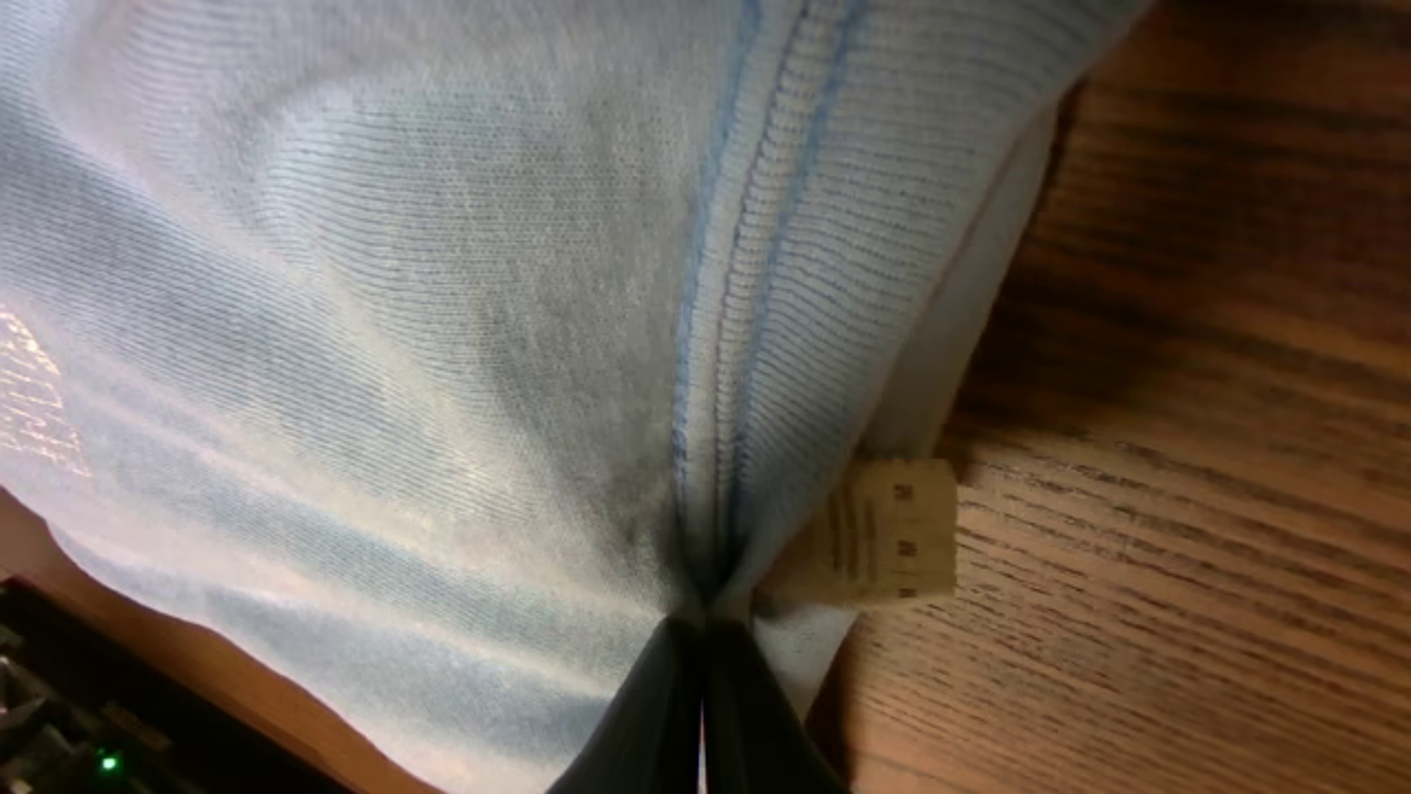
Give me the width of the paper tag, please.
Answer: 0.8 inches
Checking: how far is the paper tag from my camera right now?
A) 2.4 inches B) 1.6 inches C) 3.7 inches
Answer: C
